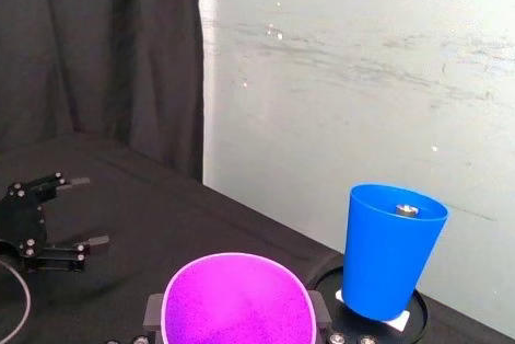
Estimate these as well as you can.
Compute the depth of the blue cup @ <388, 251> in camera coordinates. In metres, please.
approximately 0.274 m
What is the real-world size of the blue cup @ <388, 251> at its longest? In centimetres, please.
approximately 9.7 cm
